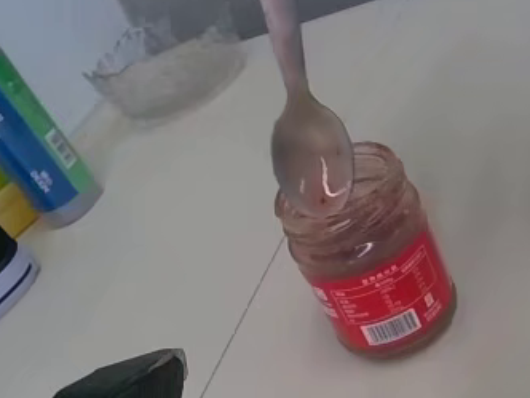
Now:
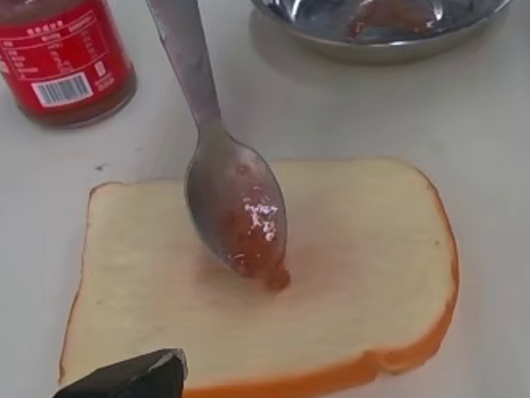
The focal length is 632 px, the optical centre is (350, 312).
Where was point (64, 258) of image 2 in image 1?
out of view
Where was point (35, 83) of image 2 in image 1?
[364, 326]
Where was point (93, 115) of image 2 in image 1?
[419, 343]
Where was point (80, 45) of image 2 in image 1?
[411, 282]
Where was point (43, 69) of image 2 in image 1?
[374, 312]
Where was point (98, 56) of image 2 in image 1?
[427, 288]
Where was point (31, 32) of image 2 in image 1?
[365, 282]
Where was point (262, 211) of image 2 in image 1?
out of view
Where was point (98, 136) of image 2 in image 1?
[431, 372]
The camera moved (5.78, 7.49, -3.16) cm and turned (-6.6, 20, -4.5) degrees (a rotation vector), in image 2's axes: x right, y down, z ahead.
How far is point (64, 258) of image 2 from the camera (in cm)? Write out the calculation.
Same point in image 1: out of view, so can't triangulate
Depth by eye ≈ 24.0 cm
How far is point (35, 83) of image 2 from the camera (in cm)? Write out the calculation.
Same point in image 1: (364, 326)
Lens distortion: small
Corrected for the turn = (364, 326) rotated by (6.6, -20, 4.5) degrees = (137, 243)
Parallax in y = 243 − 83 = 160 px
Pixels from centre = 243 − 312 = -69 px
Depth = (focal length × move down − pixels from centre × move ahead) ÷ parallax = (632 × 7.49 − (-69) × (-3.16)) ÷ 160 = (4733.68 − 218.04) ÷ 160 = 4515.64 ÷ 160 = 28.2 cm
